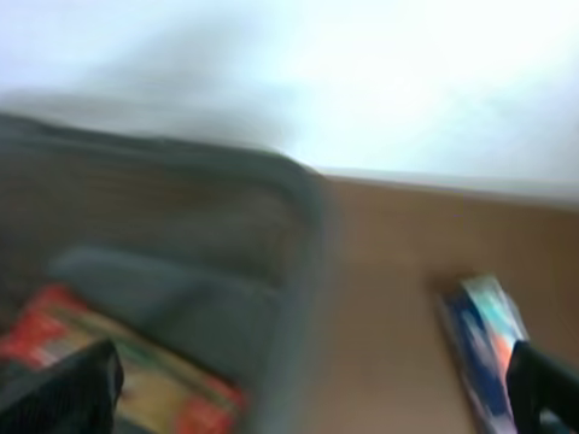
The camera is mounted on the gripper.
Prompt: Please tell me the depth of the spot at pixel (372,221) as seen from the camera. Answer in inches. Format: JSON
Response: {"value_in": 23.5}

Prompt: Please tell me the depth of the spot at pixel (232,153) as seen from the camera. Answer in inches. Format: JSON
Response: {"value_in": 25.4}

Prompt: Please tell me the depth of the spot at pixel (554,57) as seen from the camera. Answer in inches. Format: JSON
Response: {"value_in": 15.6}

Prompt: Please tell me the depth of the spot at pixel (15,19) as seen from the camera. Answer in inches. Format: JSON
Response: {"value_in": 18.8}

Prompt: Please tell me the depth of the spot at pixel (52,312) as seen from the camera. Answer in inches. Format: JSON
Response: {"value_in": 21.0}

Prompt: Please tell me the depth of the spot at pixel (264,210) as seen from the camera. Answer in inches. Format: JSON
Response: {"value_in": 24.0}

